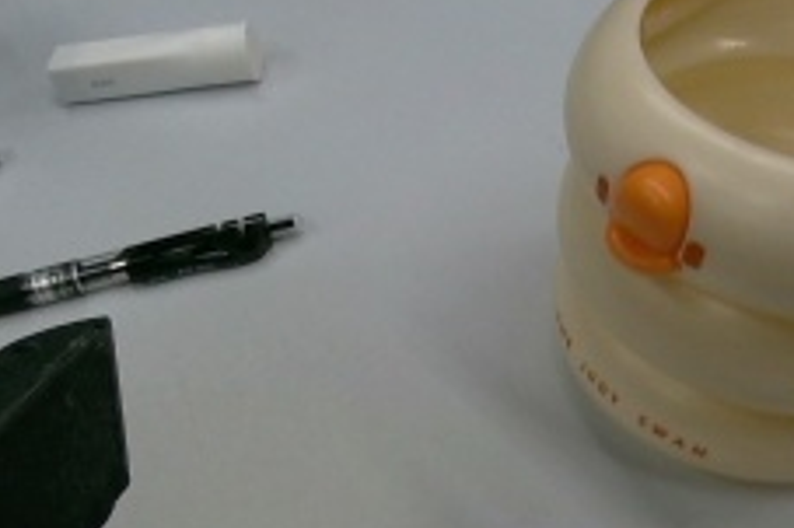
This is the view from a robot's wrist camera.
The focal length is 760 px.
Query: How wide do my fingers need to spread to hold the orange button at 652,194 (millimeters)?
Result: Around 14 mm.
Query: How much length does the orange button at 652,194 have (millimeters)?
Result: Around 21 mm.
